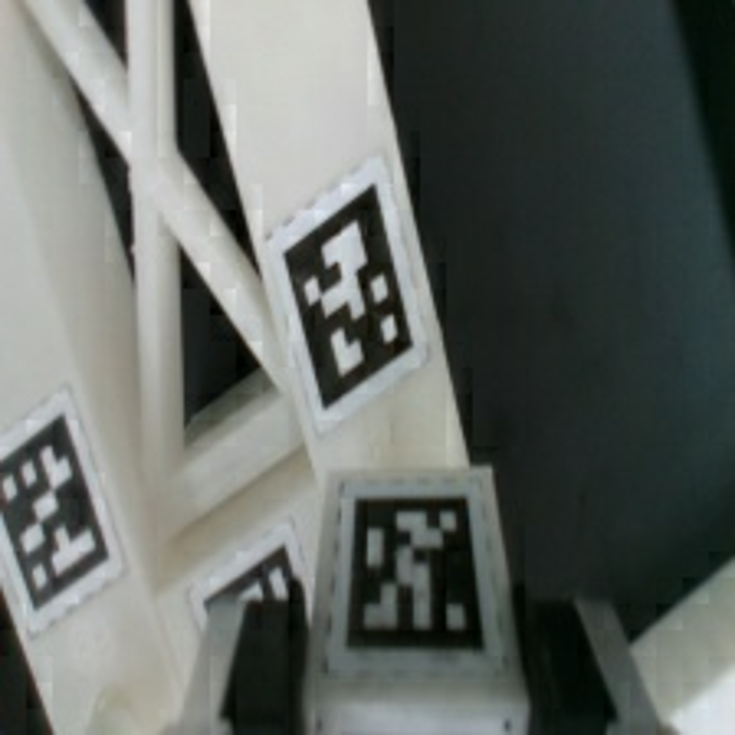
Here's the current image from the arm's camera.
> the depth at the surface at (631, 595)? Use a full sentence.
From where the picture was taken, the surface at (631, 595) is about 22.0 centimeters away.
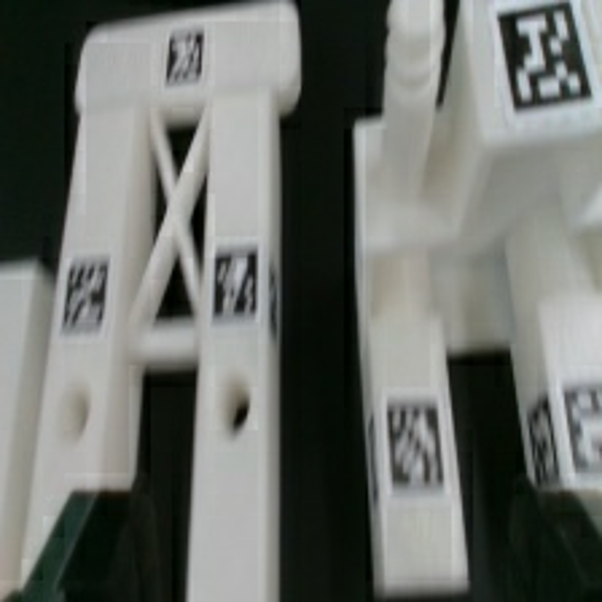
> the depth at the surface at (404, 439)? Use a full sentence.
From where the picture was taken, the surface at (404, 439) is about 16.3 centimeters away.
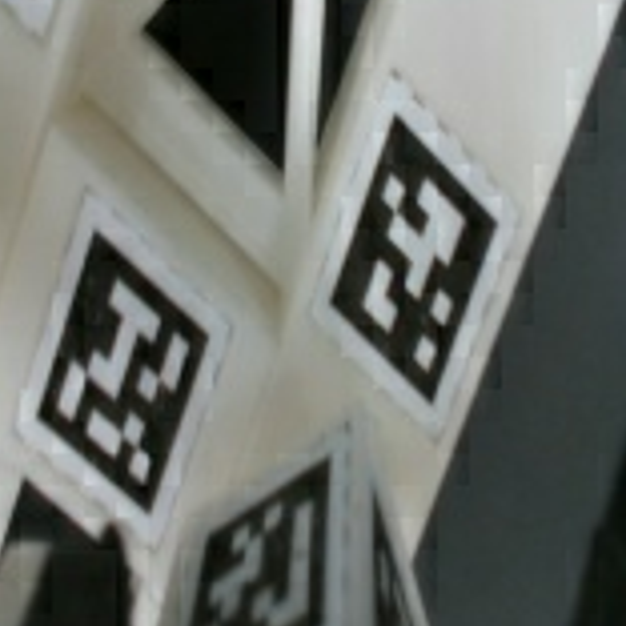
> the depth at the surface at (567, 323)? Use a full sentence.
From where the picture was taken, the surface at (567, 323) is about 21.2 centimeters away.
